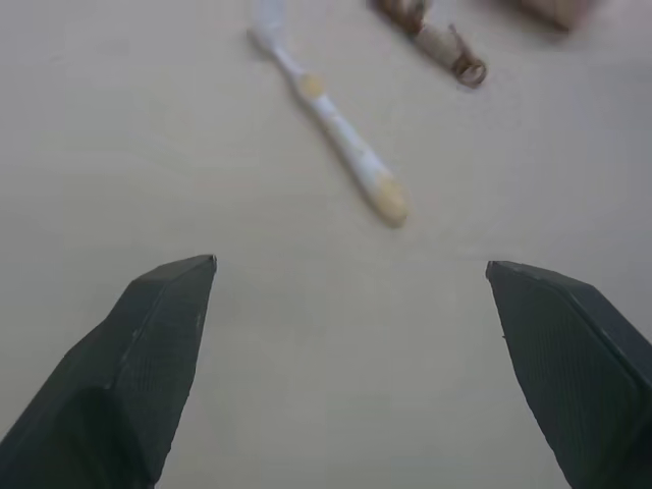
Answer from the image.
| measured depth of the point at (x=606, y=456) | 6 centimetres. |
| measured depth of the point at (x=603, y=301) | 7 centimetres. |
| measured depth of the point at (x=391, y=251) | 19 centimetres. |
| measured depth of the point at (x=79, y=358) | 6 centimetres. |
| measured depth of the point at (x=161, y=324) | 7 centimetres. |
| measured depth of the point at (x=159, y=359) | 7 centimetres. |
